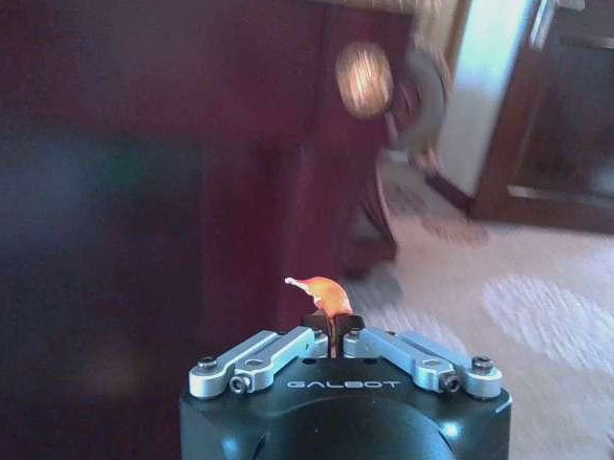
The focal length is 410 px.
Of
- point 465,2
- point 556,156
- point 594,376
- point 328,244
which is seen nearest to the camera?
point 328,244

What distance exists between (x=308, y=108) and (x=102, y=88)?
0.501ft

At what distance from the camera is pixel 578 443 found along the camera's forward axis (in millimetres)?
895

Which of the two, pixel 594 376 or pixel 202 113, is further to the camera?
pixel 594 376

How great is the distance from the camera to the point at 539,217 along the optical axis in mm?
1906

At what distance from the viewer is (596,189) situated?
1851 mm

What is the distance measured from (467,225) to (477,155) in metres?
0.331

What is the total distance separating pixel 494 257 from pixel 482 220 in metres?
0.343

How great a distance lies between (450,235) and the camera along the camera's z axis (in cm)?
177.1

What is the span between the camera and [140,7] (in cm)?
27.4

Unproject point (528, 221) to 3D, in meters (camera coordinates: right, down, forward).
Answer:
(1.046, -0.040, 1.917)

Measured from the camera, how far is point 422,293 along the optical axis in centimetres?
134.9

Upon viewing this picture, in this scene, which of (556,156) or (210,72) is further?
(556,156)

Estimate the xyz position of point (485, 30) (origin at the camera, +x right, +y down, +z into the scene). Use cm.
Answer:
(82.1, -91.5, 186.0)

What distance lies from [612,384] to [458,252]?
2.259ft

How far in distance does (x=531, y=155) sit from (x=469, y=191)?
0.301 meters

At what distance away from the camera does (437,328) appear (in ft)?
3.935

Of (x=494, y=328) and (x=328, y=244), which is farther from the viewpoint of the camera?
(x=494, y=328)

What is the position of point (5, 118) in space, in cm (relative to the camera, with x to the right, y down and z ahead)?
(-21.8, -8.0, 29.5)

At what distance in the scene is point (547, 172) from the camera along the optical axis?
5.970 ft

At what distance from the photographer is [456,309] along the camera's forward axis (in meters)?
1.291

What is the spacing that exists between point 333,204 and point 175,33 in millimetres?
202

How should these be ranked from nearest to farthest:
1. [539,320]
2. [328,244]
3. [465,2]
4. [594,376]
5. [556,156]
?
[328,244] < [594,376] < [539,320] < [556,156] < [465,2]
